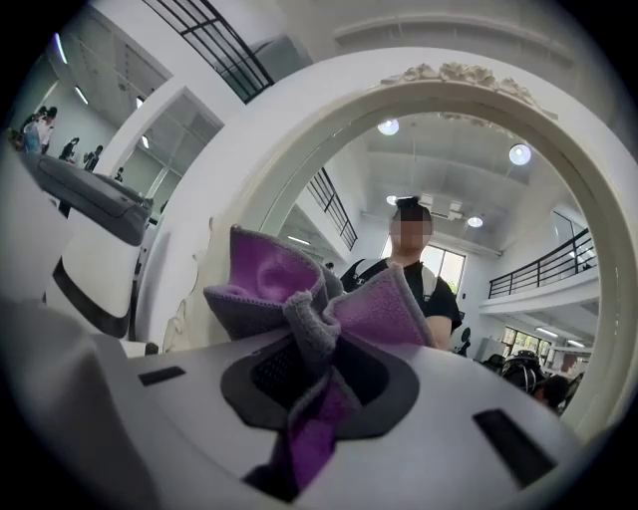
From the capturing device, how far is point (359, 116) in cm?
18.9

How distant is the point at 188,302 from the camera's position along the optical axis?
160mm

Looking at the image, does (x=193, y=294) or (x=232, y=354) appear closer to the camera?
(x=232, y=354)

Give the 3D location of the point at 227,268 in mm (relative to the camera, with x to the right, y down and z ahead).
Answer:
(-101, 16, 146)

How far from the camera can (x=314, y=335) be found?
7.6 cm

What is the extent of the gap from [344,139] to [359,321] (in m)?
0.262

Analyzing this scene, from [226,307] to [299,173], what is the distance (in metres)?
0.190

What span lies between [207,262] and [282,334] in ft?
0.439

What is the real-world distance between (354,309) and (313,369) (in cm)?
4.9

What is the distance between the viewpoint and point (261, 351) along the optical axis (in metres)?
0.063

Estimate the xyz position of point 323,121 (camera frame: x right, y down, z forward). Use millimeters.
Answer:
(2, -191, 176)

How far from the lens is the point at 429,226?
522 millimetres

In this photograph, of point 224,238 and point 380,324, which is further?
point 224,238

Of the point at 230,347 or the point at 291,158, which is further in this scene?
the point at 291,158

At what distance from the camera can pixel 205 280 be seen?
141 millimetres

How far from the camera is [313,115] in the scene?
0.617 ft

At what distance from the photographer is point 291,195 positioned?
0.209m

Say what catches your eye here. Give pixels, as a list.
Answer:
- cloth [299,299]
